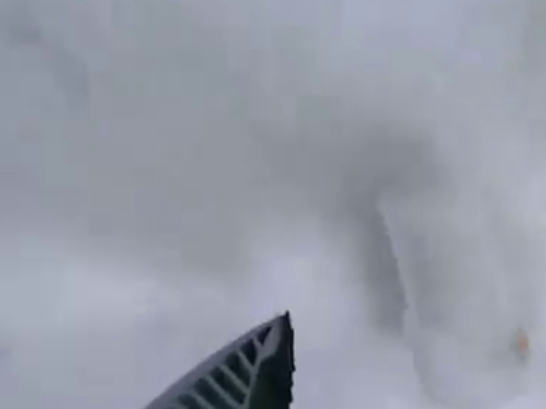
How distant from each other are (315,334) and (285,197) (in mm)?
33

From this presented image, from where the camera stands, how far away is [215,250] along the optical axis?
14.1 centimetres

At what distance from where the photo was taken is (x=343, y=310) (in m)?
0.143

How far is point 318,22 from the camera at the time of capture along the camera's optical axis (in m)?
0.125

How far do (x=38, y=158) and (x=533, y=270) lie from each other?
10.6 centimetres

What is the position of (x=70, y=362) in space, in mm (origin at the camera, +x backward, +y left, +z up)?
(-152, 46, -36)

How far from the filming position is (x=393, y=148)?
0.131 m

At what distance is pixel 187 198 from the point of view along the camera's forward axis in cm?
13.8

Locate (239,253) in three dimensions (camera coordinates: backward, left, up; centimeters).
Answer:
(-14.1, 0.7, -1.1)

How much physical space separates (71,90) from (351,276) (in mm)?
68

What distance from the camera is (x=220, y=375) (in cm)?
11.1

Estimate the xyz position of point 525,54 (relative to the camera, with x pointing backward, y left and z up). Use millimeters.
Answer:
(-123, -49, 29)

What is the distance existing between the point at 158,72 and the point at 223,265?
0.136 feet

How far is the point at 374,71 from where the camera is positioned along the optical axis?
0.416 feet

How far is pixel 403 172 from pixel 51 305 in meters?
0.082

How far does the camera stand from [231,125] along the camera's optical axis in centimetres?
13.2

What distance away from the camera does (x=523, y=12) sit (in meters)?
0.121

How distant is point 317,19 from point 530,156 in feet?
0.168
